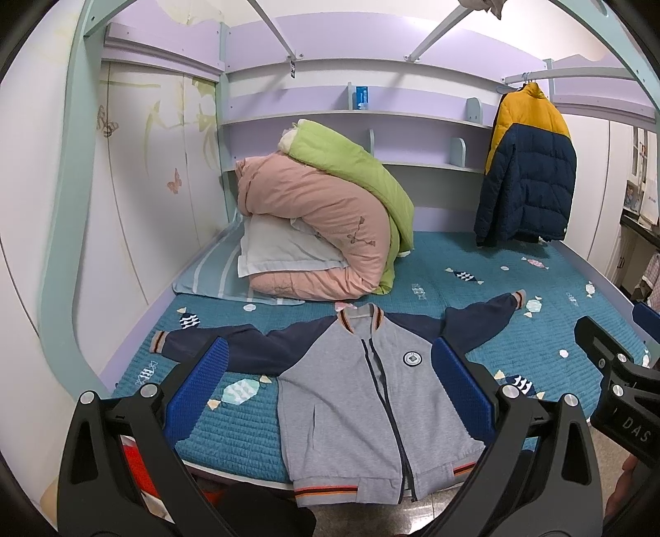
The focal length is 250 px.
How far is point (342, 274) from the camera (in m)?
0.788
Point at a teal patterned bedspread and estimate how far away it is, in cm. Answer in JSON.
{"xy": [234, 439], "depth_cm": 40.3}
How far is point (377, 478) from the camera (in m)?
0.332
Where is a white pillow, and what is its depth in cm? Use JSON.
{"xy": [271, 245], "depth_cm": 78.4}
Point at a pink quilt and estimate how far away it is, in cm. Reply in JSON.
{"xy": [276, 185], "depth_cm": 73.4}
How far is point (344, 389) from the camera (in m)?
0.527
